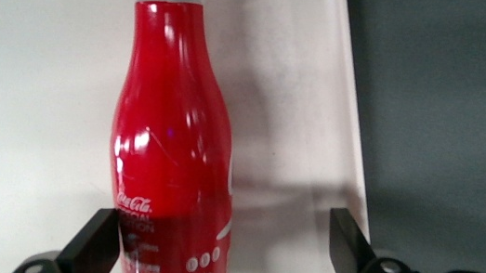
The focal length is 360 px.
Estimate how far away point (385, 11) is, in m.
0.163
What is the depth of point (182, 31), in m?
0.138
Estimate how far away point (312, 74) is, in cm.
17.0
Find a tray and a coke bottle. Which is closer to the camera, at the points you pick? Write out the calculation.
Tray: at (37, 15), depth ≈ 20.5 cm
Coke bottle: at (171, 126), depth ≈ 13.3 cm
Comparison: 13.3 < 20.5
Answer: coke bottle
